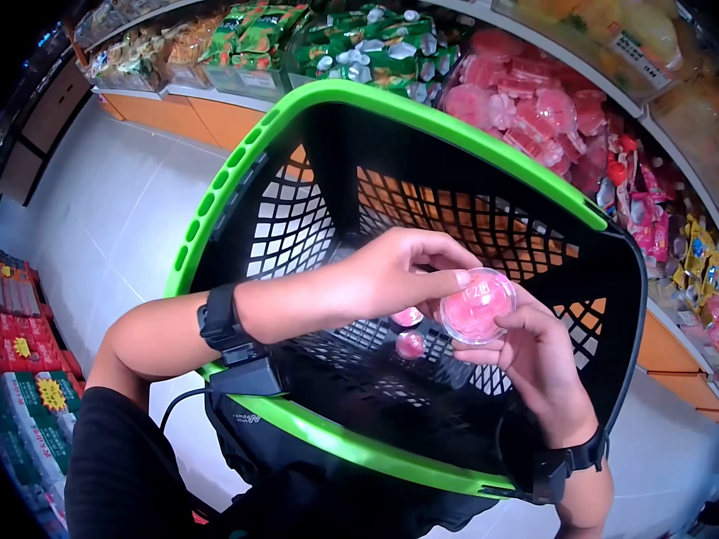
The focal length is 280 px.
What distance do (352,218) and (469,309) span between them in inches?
16.10

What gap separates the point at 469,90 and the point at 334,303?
0.323 m

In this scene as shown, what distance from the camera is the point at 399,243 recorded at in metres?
0.207

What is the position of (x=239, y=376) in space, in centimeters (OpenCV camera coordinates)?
(-9.8, 8.5, 19.5)

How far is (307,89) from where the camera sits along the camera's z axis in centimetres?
28.1

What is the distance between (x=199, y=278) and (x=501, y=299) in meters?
0.318

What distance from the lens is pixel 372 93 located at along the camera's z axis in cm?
27.8

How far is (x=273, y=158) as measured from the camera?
1.065 feet

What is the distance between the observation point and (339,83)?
10.90 inches

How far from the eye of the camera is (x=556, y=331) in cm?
16.8

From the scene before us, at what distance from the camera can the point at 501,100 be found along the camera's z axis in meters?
0.309

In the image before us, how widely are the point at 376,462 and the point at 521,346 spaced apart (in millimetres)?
172

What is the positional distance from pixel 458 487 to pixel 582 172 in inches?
18.17

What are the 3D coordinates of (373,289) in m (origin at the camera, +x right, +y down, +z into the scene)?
(0.010, 0.013, 0.189)

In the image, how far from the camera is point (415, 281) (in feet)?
0.640

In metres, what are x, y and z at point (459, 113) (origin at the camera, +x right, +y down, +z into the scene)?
(0.130, -0.212, 0.313)

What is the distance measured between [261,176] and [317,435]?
300 millimetres

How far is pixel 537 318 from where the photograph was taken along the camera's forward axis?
182 mm
